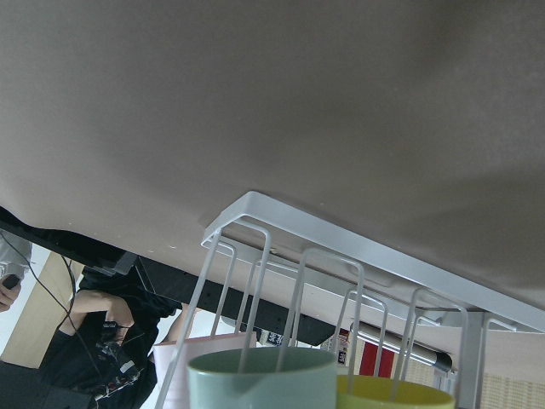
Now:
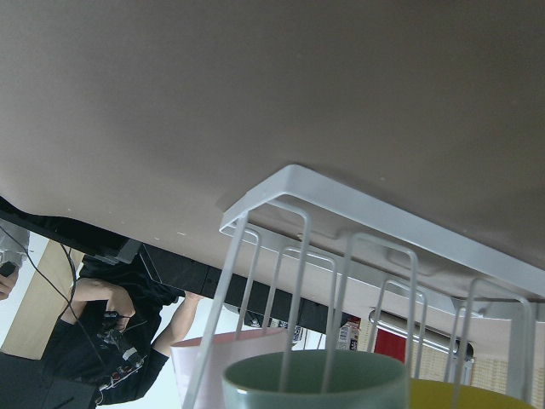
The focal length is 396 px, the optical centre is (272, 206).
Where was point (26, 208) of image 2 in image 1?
[30, 221]
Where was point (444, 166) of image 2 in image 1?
[364, 196]
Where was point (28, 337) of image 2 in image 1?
[27, 347]
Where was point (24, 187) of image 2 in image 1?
[30, 202]
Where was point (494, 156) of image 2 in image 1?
[395, 190]
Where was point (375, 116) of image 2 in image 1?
[303, 159]
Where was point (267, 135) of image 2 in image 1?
[229, 169]
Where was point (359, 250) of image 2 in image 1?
[325, 263]
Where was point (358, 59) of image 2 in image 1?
[280, 122]
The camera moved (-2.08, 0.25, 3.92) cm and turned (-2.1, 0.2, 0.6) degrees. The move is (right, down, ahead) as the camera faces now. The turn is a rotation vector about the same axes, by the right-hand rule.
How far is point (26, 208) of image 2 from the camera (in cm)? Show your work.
In image 1: (30, 221)
Lens distortion: small
Corrected for the turn = (30, 221) rotated by (2.1, -0.2, -0.6) degrees = (28, 209)
Shift in x = 28 - 26 = 2 px, too small to triangulate
Depth: about 48.6 cm
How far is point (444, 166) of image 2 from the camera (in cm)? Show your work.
In image 1: (364, 196)
Lens distortion: small
Corrected for the turn = (364, 196) rotated by (2.1, -0.2, -0.6) degrees = (363, 181)
Shift in x = 363 - 444 = -81 px
Pixels from centre = 363 - 272 = 91 px
Depth = (focal length * move right - pixels from centre * move ahead) / shift = (396 * (-2.08) - 91 * 3.92) / (-81) = (-823.68 - 356.72) / (-81) = -1180.4 / (-81) = 14.6 cm
